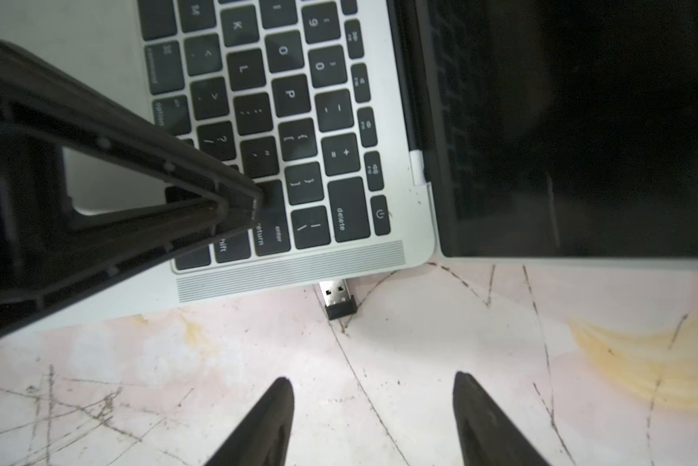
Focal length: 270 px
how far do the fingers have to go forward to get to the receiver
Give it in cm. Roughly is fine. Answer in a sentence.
To be level with the receiver, the gripper must still advance 4 centimeters.
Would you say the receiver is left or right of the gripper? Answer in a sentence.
To center on the receiver, the arm must translate left.
